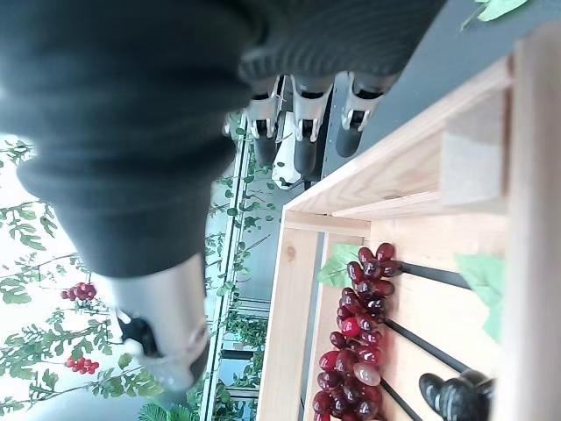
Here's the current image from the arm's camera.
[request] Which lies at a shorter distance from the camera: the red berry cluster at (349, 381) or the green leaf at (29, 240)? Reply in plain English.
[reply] In this photo, of the red berry cluster at (349, 381) and the green leaf at (29, 240), the one closer to the camera is the red berry cluster.
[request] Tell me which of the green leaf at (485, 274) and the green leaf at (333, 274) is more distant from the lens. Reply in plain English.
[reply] Of the green leaf at (485, 274) and the green leaf at (333, 274), the one sitting further away is the green leaf at (333, 274).
